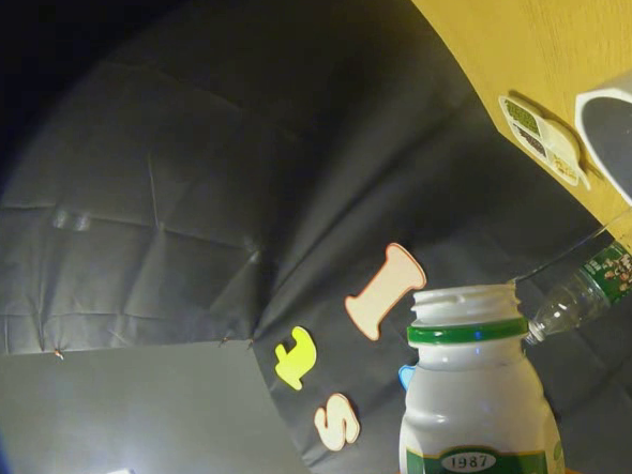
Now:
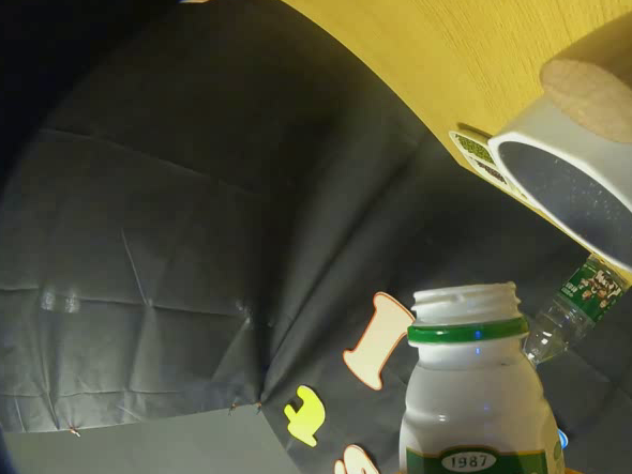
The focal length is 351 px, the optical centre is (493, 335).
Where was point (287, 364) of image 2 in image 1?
[287, 303]
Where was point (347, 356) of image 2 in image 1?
[349, 303]
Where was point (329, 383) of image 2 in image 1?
[325, 327]
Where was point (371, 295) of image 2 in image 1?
[384, 245]
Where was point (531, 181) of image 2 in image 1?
[608, 142]
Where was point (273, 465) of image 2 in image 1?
[254, 407]
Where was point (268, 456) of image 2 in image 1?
[250, 396]
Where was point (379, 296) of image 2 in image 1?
[392, 247]
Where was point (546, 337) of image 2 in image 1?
[561, 310]
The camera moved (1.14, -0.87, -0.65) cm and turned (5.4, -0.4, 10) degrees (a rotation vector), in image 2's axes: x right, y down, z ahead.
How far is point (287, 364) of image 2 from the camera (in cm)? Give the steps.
Match in image 1: (287, 303)
Lens distortion: too large to triangulate
Estimated depth ≈ 106.8 cm
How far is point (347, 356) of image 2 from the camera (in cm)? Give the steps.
Match in image 1: (349, 303)
Lens distortion: too large to triangulate
Estimated depth ≈ 98.5 cm
